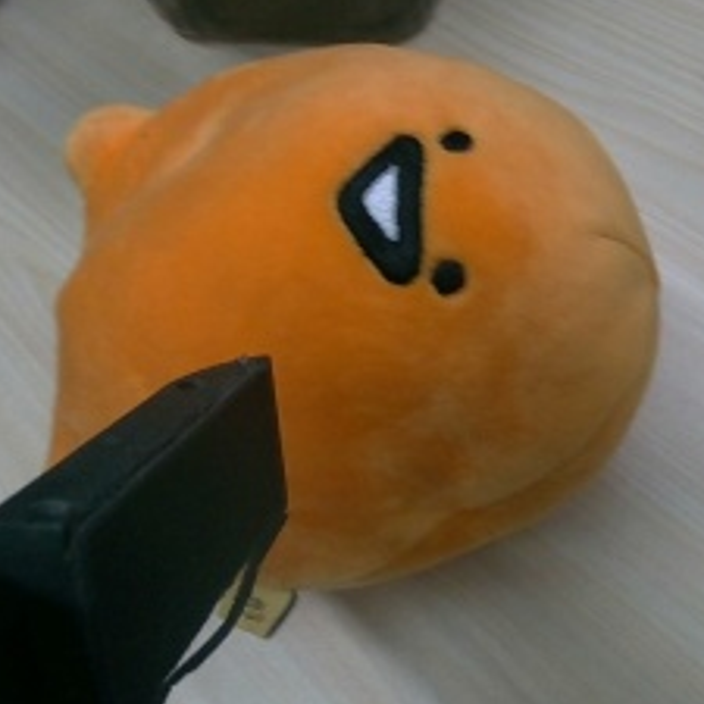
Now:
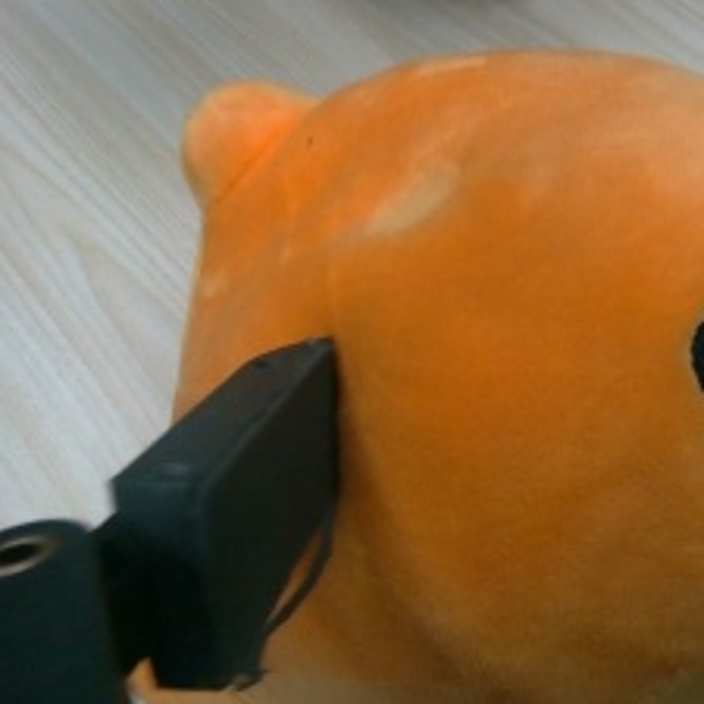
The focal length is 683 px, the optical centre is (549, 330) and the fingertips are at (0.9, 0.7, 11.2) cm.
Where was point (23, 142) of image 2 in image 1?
out of view
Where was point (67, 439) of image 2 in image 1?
[20, 416]
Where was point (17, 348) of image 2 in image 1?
out of view
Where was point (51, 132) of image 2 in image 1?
[13, 190]
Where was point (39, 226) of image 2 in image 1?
[1, 260]
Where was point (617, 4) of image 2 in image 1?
[471, 47]
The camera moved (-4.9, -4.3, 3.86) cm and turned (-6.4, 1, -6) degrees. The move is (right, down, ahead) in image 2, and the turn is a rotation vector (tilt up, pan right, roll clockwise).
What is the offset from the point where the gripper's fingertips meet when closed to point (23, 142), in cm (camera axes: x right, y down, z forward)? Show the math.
Match in image 1: out of view, so can't triangulate
Depth by eye ~ 21.1 cm
Right of the camera ~ -16.5 cm
Down from the camera ~ -5.9 cm
Offset = (right, down, depth) - fingertips = (-16.5, -5.9, 21.1) - (0.9, 0.7, 11.2) = (-17.4, -6.6, 9.9) cm
Would the fingertips close on that exact spot? no
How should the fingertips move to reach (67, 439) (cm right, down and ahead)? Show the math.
Match in image 1: (20, 416)
Lens distortion: small
With the camera's turn undone = (20, 416) rotated by (6.4, -1, 6) degrees = (0, 283)
Shift in y = 283 - 439 = -156 px
Pixels from centre = 283 - 330 = -47 px
Depth = (focal length * move down - pixels from centre * move ahead) / shift = (683 * (-4.3) - (-47) * 3.86) / (-156) = (-2936.9 - (-181.42)) / (-156) = -2755.48 / (-156) = 17.7 cm
Right of the camera = (x - centre x) * depth / focal length = (67 - 549) * 17.7 / 683 = -12.5 cm
Down from the camera = (y - centre y) * depth / focal length = (439 - 330) * 17.7 / 683 = 2.8 cm
Offset = (right, down, depth) - fingertips = (-12.5, 2.8, 17.7) - (0.9, 0.7, 11.2) = (-13.4, 2.1, 6.5) cm
Would the fingertips close on that exact spot? no
